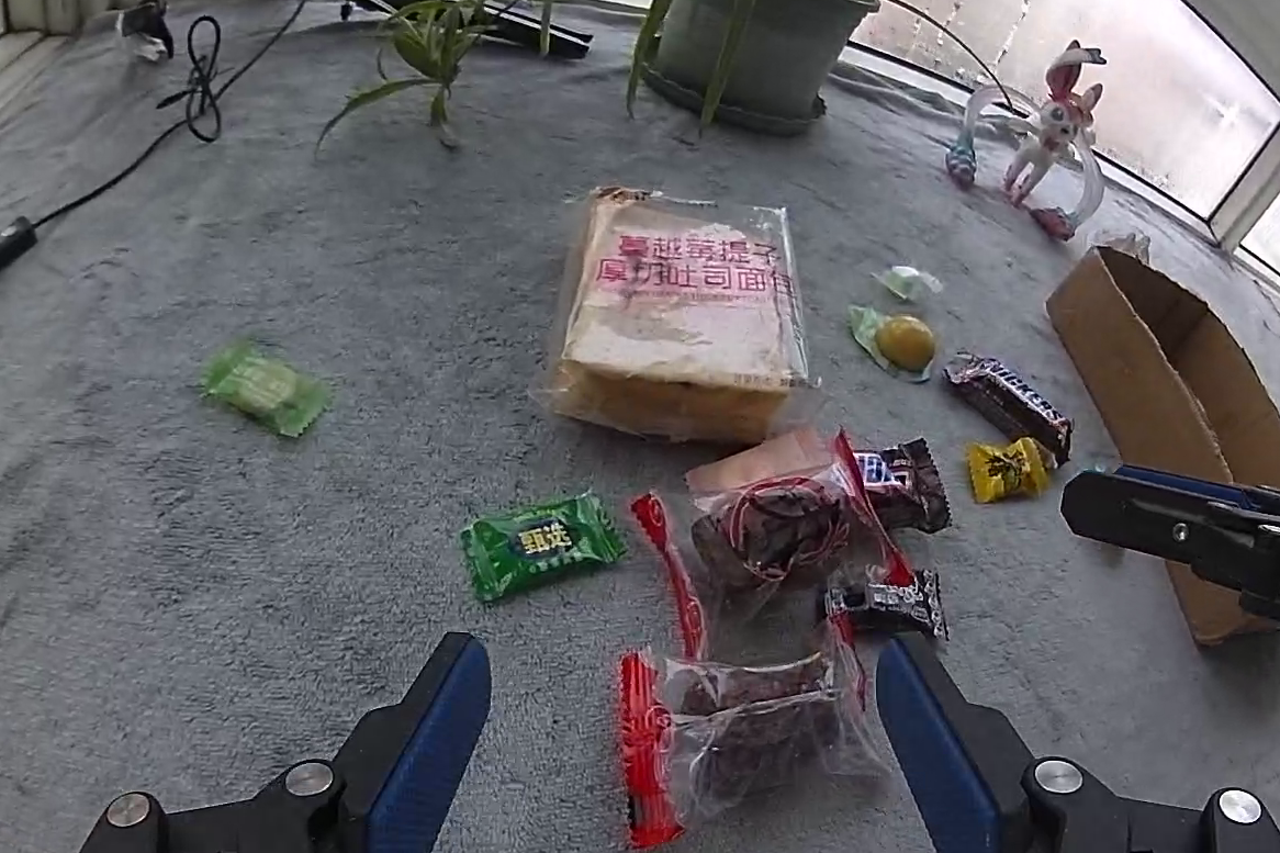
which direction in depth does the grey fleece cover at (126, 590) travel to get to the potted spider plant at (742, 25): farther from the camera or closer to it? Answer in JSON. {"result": "farther"}
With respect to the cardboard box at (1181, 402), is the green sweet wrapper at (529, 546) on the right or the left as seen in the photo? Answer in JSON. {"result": "left"}
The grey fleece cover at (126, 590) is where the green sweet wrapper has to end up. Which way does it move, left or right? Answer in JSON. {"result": "left"}
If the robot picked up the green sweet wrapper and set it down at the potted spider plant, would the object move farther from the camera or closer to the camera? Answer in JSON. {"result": "farther"}
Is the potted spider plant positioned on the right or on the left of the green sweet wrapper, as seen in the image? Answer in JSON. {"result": "right"}
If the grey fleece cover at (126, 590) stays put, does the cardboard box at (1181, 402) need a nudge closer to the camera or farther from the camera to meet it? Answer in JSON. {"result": "closer"}
